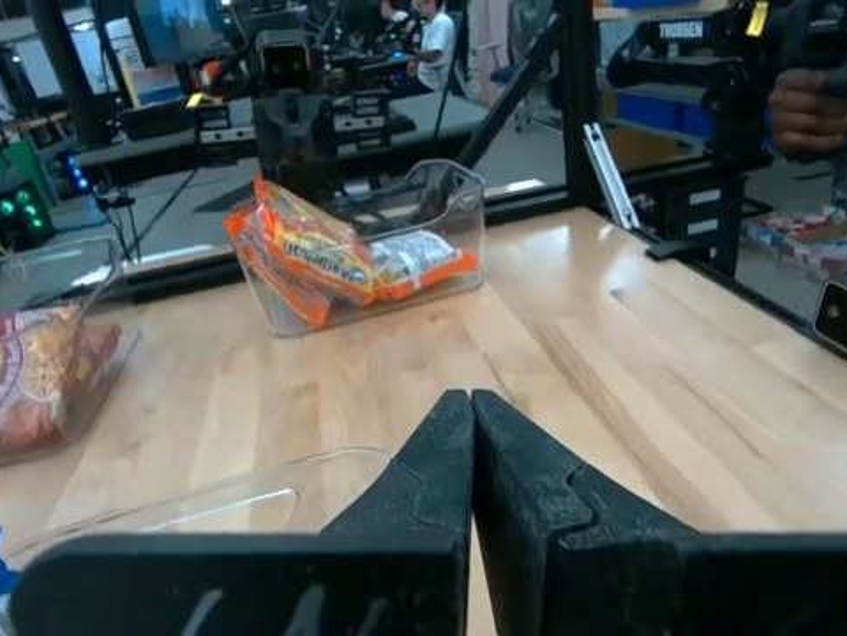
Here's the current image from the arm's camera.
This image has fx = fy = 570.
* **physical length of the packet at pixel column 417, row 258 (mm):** 90
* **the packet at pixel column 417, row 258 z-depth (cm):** 59
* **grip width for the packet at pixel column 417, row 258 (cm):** 6
